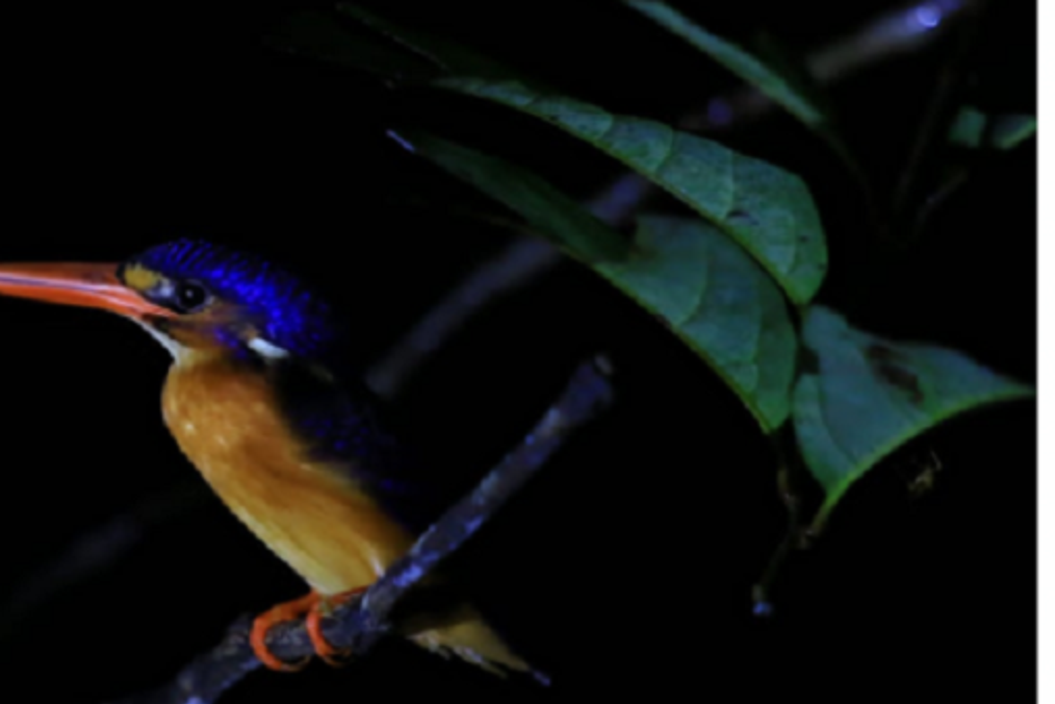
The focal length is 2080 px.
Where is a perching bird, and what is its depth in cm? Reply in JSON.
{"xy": [267, 423], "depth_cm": 32.5}
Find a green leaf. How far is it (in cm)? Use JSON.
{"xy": [660, 275], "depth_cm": 28.0}
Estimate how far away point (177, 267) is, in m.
0.324
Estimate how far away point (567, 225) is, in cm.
28.2
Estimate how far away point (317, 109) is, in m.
0.417
